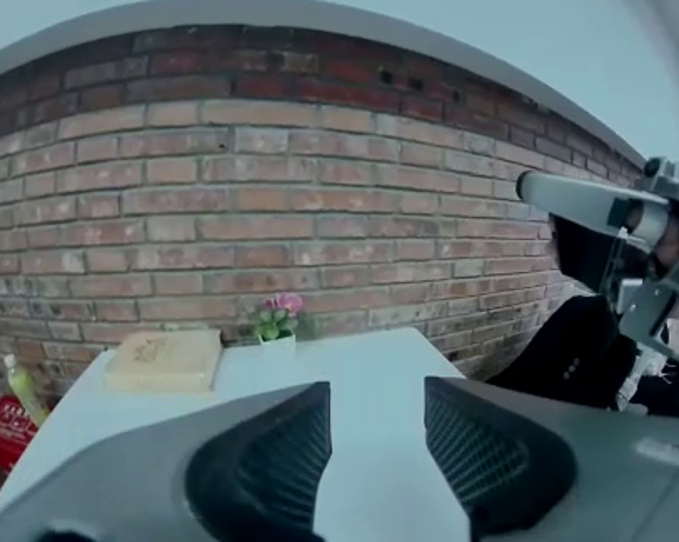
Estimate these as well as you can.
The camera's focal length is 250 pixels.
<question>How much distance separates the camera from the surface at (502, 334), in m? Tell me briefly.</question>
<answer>The distance between the lens and the surface at (502, 334) is 0.784 metres.</answer>
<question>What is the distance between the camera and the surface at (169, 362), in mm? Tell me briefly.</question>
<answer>The range from the camera to the surface at (169, 362) is 436 millimetres.</answer>
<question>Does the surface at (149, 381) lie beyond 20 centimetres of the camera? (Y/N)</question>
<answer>Y</answer>
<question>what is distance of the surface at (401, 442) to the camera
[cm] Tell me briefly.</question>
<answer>The surface at (401, 442) sits 33.2 centimetres from the camera.</answer>
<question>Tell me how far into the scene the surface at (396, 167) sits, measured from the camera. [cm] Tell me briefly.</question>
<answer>The surface at (396, 167) sits 54.1 centimetres from the camera.</answer>
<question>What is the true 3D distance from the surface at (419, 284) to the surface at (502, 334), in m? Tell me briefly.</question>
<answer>As the crow flies, the surface at (419, 284) to the surface at (502, 334) is 0.446 metres.</answer>
